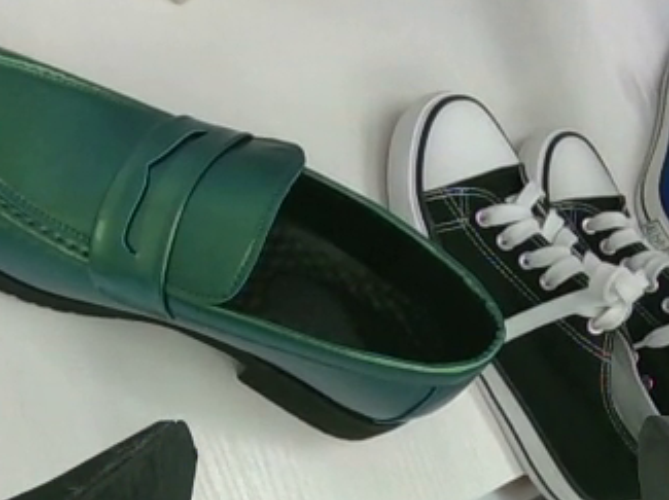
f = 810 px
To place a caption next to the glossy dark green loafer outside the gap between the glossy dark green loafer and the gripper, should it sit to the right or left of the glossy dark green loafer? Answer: left
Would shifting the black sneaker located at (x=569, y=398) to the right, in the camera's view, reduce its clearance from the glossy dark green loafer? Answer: no
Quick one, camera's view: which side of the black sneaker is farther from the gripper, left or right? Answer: right
